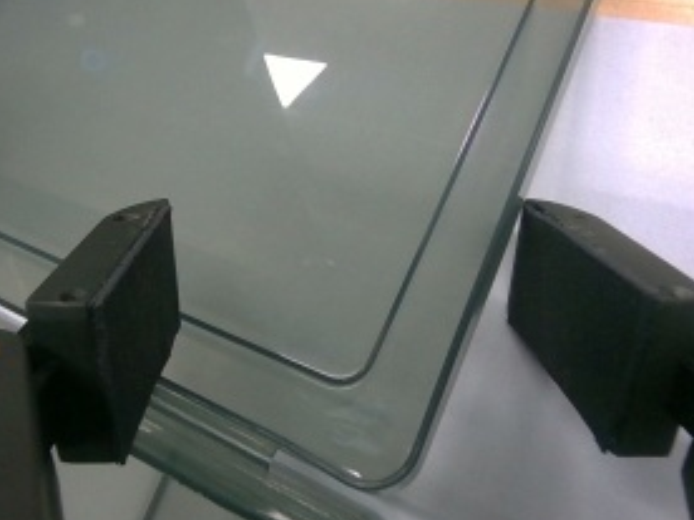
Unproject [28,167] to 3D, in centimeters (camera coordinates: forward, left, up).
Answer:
(13.9, 8.5, 2.5)

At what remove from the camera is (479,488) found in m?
0.102

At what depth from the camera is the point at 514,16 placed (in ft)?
0.412

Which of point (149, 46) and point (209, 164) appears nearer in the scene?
point (209, 164)

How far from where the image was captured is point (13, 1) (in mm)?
174

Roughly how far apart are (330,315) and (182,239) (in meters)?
0.038

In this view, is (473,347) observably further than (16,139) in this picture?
No

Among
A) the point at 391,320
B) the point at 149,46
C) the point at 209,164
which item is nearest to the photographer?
the point at 391,320

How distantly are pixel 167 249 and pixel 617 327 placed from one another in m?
0.067

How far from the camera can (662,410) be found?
2.75 inches

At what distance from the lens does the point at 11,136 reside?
14.6cm

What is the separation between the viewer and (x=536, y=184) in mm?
115

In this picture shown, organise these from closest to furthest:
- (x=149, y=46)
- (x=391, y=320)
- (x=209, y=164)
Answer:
(x=391, y=320) < (x=209, y=164) < (x=149, y=46)

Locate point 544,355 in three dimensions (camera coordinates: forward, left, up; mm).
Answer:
(89, -31, -15)

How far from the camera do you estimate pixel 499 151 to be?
11.4cm

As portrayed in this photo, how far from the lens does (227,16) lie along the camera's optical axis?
14.8 centimetres

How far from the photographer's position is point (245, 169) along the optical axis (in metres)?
0.127

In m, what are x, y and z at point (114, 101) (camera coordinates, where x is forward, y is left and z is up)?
(0.145, 0.064, 0.044)

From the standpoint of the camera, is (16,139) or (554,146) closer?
(554,146)

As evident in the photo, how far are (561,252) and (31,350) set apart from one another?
7.2 centimetres

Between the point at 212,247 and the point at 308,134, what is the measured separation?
35 mm

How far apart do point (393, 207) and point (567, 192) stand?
0.034 m

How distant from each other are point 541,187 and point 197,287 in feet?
0.240
